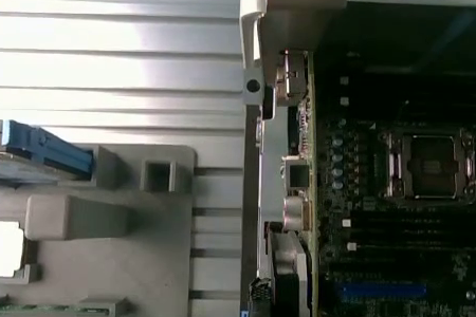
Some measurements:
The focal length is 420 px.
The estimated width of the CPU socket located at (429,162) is 3.4 in.
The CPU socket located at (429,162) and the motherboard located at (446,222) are 2.3 in apart.
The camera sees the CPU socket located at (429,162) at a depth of 15.7 in.
